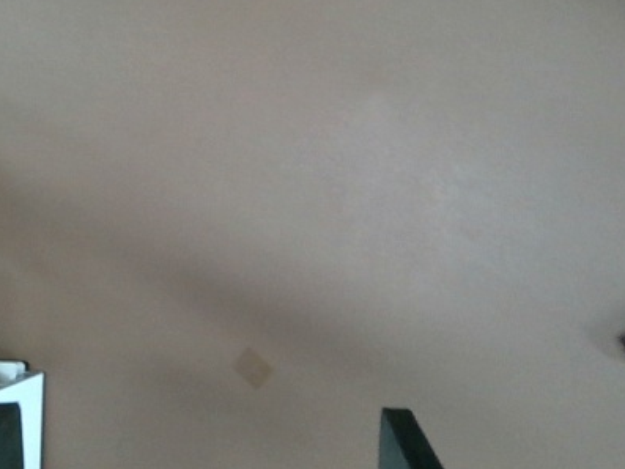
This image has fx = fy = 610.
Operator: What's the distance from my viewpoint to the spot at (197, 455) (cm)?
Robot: 52.7 cm
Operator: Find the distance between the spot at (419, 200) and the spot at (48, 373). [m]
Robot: 0.362 m
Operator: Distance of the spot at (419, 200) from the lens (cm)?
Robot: 51.1 cm
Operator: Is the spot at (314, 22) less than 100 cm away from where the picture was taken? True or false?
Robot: true
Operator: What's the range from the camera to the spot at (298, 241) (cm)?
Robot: 51.9 cm
